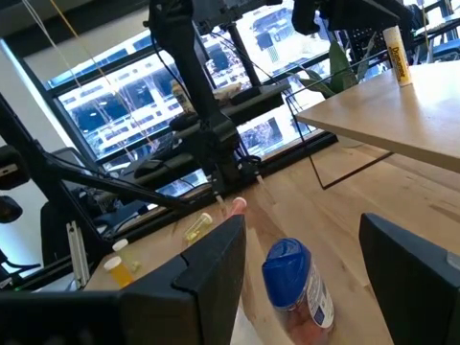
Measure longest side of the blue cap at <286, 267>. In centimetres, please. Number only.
5.6
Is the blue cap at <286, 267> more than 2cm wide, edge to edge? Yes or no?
yes
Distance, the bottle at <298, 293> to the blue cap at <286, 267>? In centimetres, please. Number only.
2.3
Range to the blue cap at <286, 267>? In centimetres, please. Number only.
26.2
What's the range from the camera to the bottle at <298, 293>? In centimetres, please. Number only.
25.6
